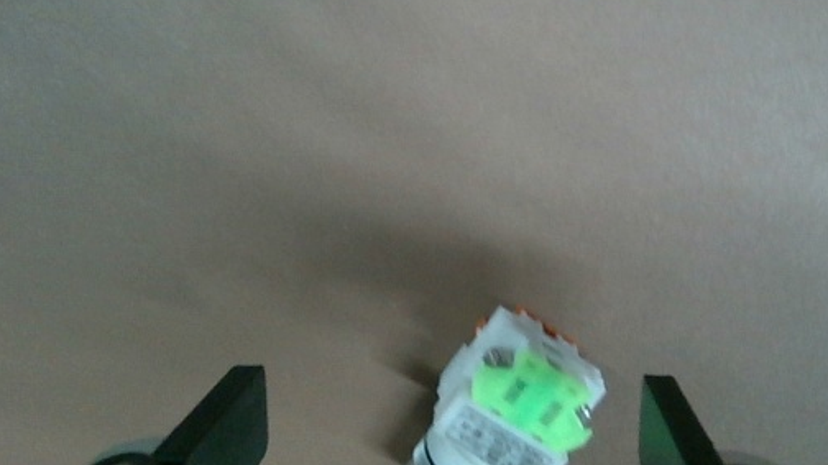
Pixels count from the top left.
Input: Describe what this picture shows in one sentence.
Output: A small white plastic part with a bright green section and orange bits lies on a plain brownish surface between two dark gripper fingers.
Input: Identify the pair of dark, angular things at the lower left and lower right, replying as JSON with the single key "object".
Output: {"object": "gripper fingers"}
Input: In the eye-in-hand camera, how far vertically is the point at (x=506, y=418) from the gripper's approach line? (Unit: millimeters)
Output: You need 5 millimetres down.
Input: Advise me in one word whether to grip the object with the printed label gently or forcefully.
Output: Gently
Input: left or right to line up w/ the point at (x=506, y=418)?
Output: Going by the photo, right.
